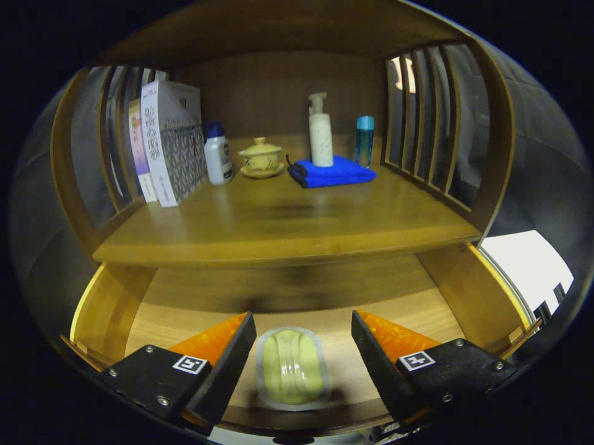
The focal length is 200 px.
Tell me if point (417, 256) is farther away than the table seen at (282, 247). (Y/N)
Y
Of point (315, 355) and point (349, 288), is the latter farther from the camera? (Y/N)
Y
Depth to the open drawer seen at (177, 303), please. Measure in cm.
approx. 24.9 cm
I wonder if point (393, 143) is further away from the camera than point (391, 267). (Y/N)
Y
Work out how far the table seen at (282, 247) is from the open drawer seen at (177, 303). Measure in cm.
approx. 21.4 cm
What depth would a depth sensor at the camera report for point (175, 165) (cm)?
approx. 26.9 cm
